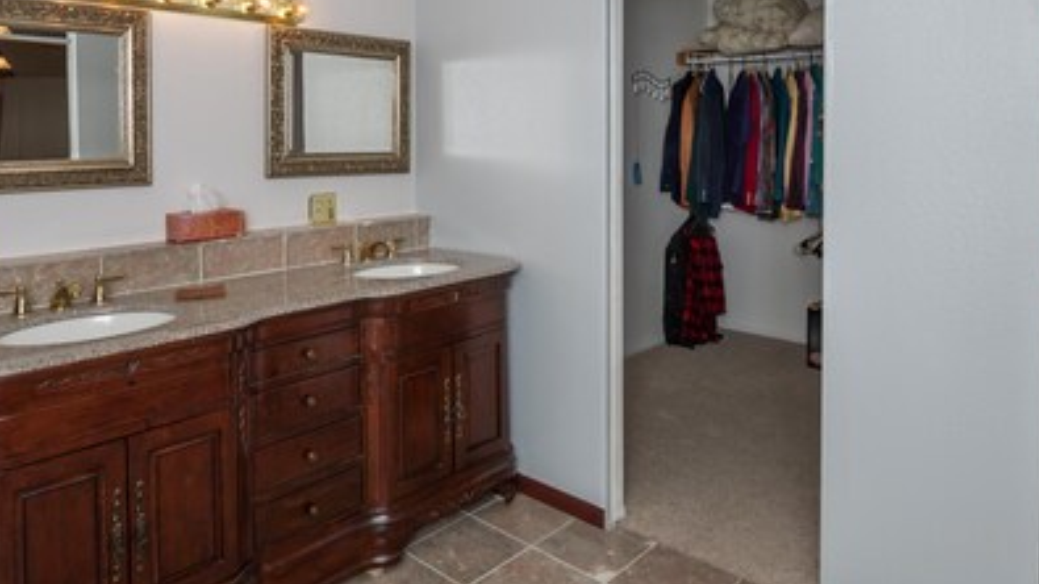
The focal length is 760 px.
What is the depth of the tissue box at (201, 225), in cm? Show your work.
Edges: (164, 228), (246, 222)
True size ≈ 27.7 cm
Apparent size = √((246 - 164)² + (228 - 222)²) = 82 px
Distance from the camera = focal length · true size / apparent size = 760 · 27.7 / 82 = 256.7 cm
